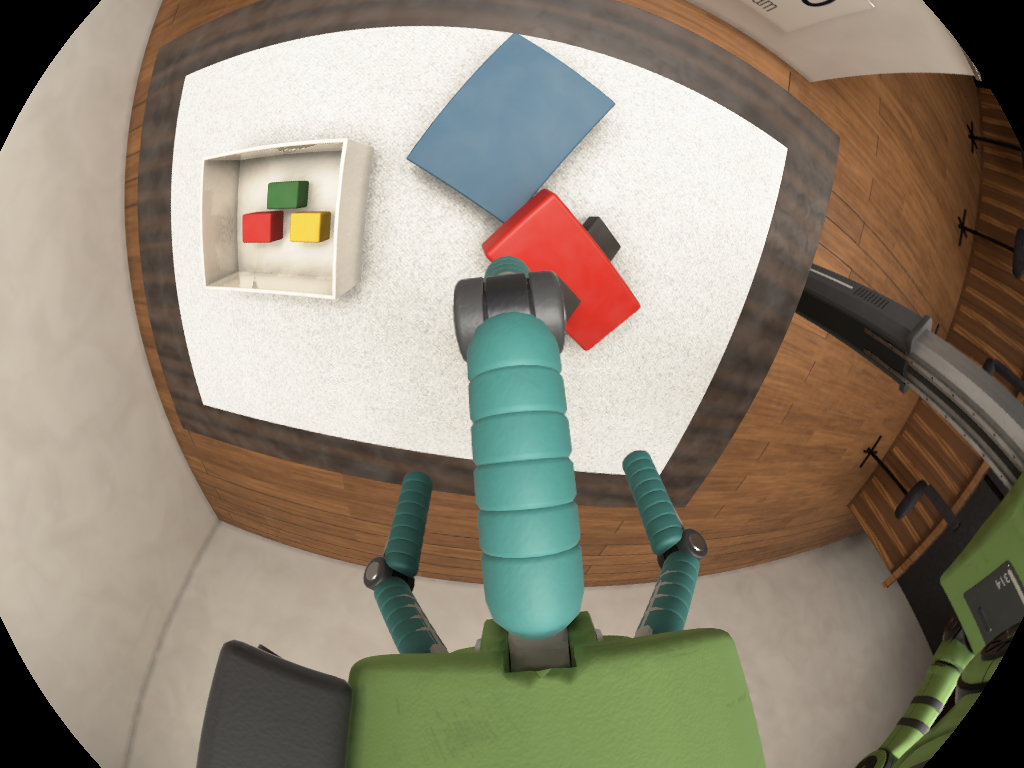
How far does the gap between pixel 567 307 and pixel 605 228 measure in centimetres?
9.9

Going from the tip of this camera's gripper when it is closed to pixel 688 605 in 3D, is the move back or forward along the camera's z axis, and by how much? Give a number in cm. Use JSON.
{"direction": "back", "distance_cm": 5.2}

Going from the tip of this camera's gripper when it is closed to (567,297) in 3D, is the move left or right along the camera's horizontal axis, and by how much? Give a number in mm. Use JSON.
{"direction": "right", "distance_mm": 54}

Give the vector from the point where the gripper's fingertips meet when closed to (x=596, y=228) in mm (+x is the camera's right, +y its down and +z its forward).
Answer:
(86, -181, 196)

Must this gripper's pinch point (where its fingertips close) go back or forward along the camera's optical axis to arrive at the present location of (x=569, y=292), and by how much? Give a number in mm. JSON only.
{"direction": "forward", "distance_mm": 211}

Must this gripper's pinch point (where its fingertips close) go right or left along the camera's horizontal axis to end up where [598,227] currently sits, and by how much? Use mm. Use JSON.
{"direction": "right", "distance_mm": 88}

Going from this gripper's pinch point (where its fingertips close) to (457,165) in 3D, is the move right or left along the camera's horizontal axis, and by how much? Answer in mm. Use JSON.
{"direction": "left", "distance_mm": 58}

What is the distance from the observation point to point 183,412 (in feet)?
1.599

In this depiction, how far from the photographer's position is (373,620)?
178.5 centimetres

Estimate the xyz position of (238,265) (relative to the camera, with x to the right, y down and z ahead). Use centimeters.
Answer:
(-38.8, -16.8, 35.0)

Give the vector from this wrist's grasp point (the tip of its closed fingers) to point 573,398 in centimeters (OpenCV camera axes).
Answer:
(8.4, 0.6, 34.9)

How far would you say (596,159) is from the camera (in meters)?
0.317

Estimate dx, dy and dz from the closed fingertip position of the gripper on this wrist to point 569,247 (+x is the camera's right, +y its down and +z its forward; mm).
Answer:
(52, -149, 178)

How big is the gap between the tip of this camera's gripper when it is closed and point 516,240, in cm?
22.1

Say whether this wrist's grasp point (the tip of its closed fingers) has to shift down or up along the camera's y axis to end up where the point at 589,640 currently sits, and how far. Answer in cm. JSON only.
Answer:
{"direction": "down", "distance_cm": 1.9}

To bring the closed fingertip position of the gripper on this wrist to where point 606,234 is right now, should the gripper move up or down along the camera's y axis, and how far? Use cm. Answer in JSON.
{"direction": "up", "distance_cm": 17.8}

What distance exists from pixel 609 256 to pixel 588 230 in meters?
0.042

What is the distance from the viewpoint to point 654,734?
21 millimetres

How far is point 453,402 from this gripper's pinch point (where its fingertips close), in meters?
0.358
